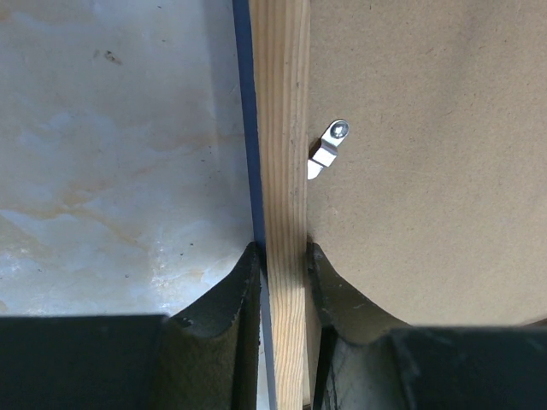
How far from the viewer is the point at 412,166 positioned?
144mm

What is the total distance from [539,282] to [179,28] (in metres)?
0.264

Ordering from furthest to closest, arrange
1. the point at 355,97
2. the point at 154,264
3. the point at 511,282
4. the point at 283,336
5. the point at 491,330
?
1. the point at 511,282
2. the point at 283,336
3. the point at 154,264
4. the point at 355,97
5. the point at 491,330

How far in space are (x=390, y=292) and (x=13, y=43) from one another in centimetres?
18.4

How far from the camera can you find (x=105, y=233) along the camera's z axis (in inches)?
5.05

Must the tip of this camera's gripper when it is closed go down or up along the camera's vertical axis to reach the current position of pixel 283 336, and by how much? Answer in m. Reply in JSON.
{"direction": "down", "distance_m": 0.042}

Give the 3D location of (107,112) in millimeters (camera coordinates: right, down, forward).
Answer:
(-47, -26, 105)

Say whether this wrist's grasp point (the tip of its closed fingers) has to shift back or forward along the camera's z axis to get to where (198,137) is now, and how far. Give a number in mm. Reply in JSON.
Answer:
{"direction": "back", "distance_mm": 31}

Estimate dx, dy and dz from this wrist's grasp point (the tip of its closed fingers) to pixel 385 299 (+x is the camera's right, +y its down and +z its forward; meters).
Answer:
(0.055, 0.032, 0.048)

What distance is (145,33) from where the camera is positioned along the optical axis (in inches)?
3.82

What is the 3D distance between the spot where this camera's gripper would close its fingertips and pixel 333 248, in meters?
0.025

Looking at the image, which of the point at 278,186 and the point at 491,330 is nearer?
the point at 491,330

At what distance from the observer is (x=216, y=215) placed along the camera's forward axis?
0.452ft

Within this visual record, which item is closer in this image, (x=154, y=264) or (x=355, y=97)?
(x=355, y=97)

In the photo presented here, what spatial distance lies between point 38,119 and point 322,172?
0.291 ft

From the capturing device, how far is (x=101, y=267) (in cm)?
13.6

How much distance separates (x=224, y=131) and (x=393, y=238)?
0.311 ft

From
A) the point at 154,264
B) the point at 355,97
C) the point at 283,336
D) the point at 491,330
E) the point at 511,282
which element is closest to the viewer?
the point at 491,330

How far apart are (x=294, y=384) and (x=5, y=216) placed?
0.159 metres

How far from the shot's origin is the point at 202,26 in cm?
10.0

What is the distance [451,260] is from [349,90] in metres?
0.122

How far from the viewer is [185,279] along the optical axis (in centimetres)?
15.2

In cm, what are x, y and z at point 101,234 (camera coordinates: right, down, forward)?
(-5.9, 1.0, 12.8)

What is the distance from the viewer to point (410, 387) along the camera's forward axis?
0.032 m

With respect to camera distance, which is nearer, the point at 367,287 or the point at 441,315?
the point at 367,287

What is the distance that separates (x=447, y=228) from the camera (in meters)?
0.175

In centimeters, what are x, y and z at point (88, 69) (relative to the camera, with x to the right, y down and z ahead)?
(-4.9, -3.6, 9.8)
